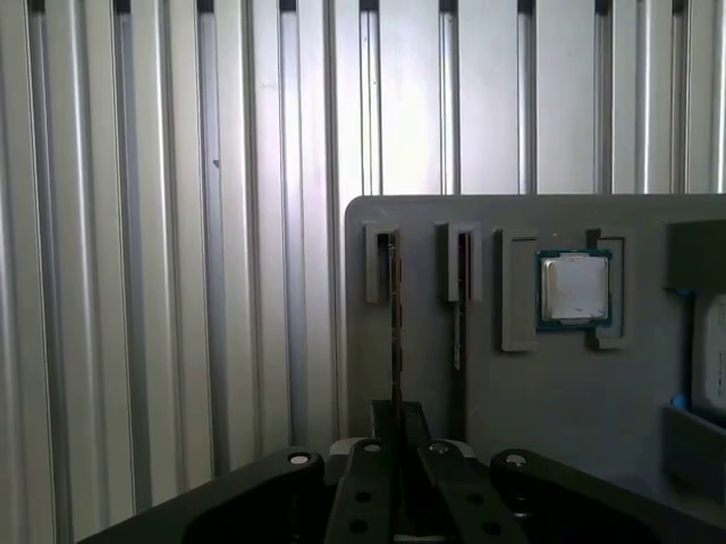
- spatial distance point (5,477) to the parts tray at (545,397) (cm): 27.1
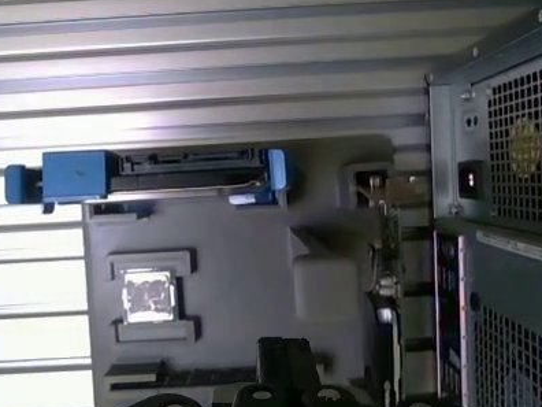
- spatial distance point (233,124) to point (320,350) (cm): 16.7
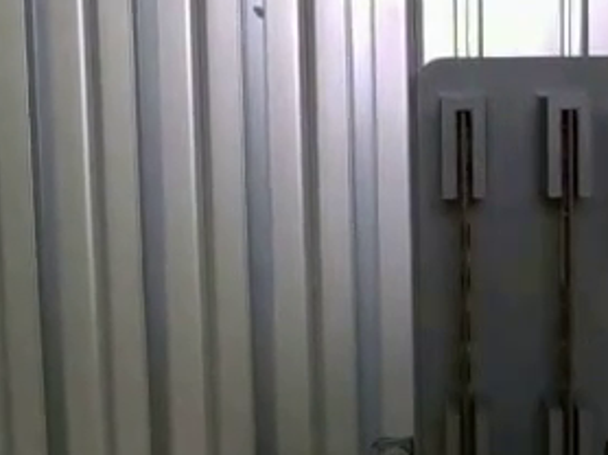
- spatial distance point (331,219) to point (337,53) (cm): 6.1
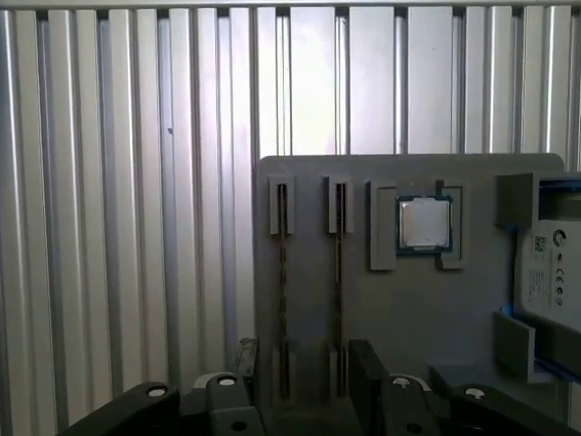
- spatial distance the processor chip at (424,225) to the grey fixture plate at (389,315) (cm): 6.5
